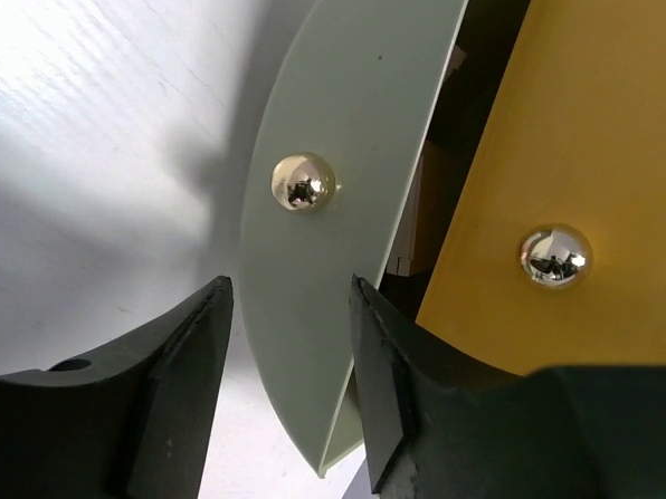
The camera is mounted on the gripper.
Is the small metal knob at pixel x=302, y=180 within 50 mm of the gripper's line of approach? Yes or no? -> yes
